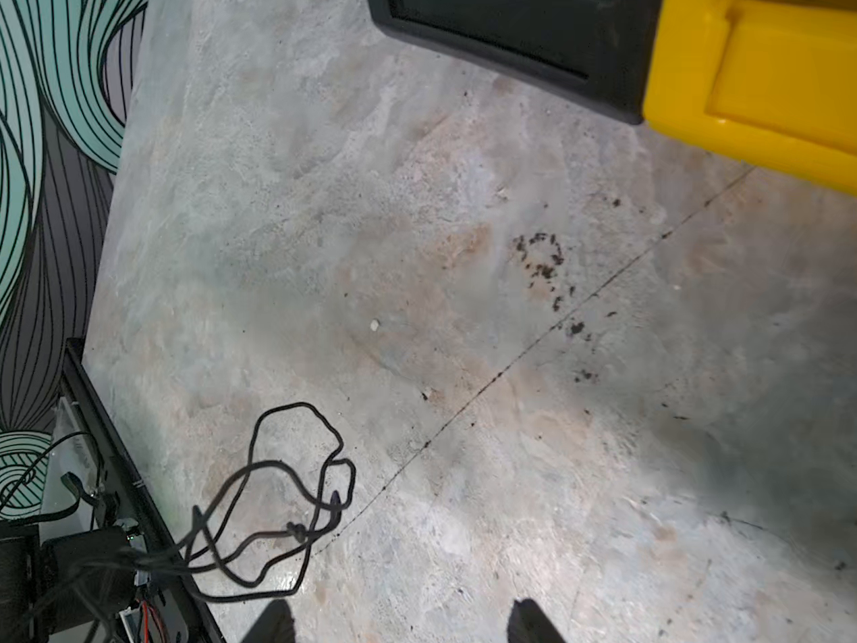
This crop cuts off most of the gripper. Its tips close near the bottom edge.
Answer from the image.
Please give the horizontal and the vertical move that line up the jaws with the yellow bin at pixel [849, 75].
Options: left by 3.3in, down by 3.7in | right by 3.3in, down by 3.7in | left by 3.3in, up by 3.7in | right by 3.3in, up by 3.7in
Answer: right by 3.3in, up by 3.7in
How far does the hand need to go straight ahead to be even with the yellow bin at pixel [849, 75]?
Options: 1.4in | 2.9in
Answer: 1.4in
